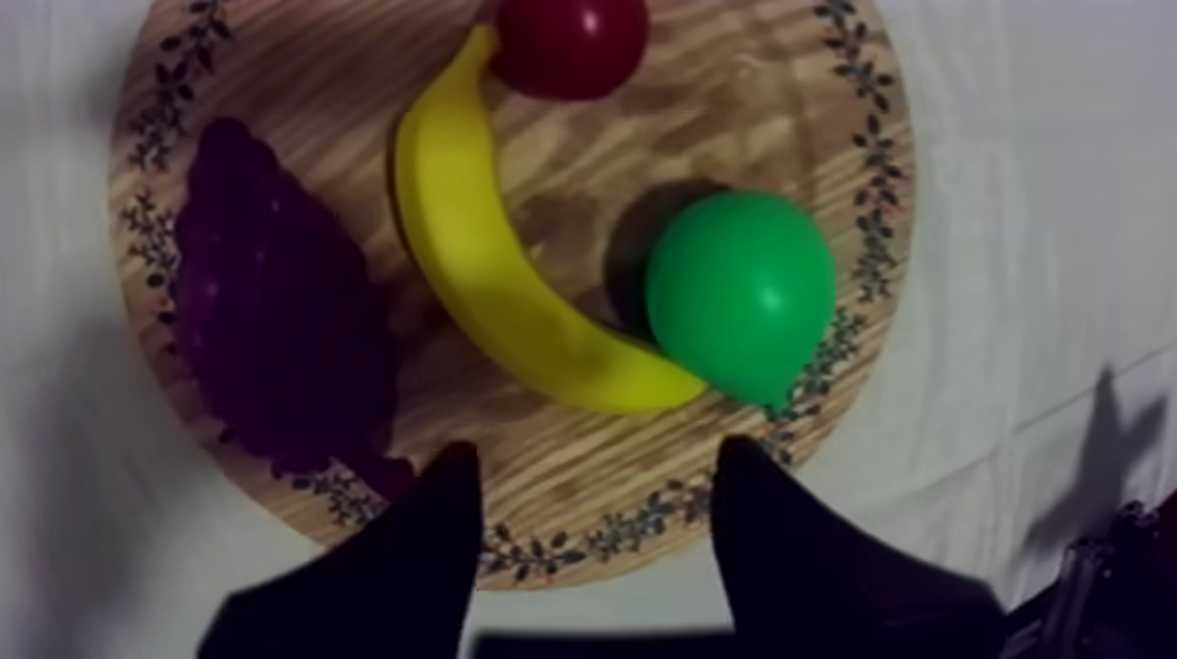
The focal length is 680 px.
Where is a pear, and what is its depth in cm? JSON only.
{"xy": [743, 290], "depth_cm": 20.9}
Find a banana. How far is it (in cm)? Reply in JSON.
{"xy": [473, 246], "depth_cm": 20.9}
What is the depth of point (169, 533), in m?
0.24
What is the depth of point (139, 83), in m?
0.19
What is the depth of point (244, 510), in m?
0.25
